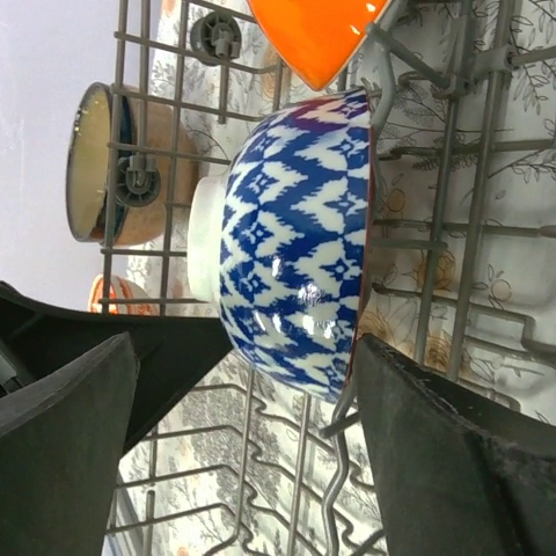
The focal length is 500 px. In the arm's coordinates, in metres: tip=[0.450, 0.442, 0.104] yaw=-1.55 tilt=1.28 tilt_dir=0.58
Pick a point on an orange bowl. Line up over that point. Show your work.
Orange bowl: at (314, 29)
Where the gripper would land: (280, 344)
Error right in the image ≈ 0.007 m
Error up in the image ≈ 0.101 m
Image right, in the arm's axes = (cos(yaw), sin(yaw)) = (cos(-1.55), sin(-1.55)) = (0.021, -1.000)
Image up, in the arm's axes = (-sin(yaw), cos(yaw)) = (1.000, 0.021)
Move = error right × image right + error up × image up = 0.007 × (0.021, -1.000) + 0.101 × (1.000, 0.021) = (0.101, -0.005) m
Goal = tip + move = (0.450, 0.442) + (0.101, -0.005) = (0.551, 0.437) m
Distance to move = √(0.101² + (-0.005)²) = 0.101 m
Lined up before moving (within 0.02 m)? 0.101 ≥ 0.02, so no
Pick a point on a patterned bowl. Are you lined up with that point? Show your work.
Patterned bowl: at (279, 214)
Where the gripper would land: (280, 344)
Error right in the image ≈ 0.012 m
Error up in the image ≈ 0.038 m
Image right, in the arm's axes = (cos(yaw), sin(yaw)) = (cos(-1.55), sin(-1.55)) = (0.021, -1.000)
Image up, in the arm's axes = (-sin(yaw), cos(yaw)) = (1.000, 0.021)
Move = error right × image right + error up × image up = 0.012 × (0.021, -1.000) + 0.038 × (1.000, 0.021) = (0.038, -0.011) m
Goal = tip + move = (0.450, 0.442) + (0.038, -0.011) = (0.488, 0.431) m
Distance to move = √(0.038² + (-0.011)²) = 0.040 m
Lined up (within 0.02 m)? 0.040 ≥ 0.02, so no
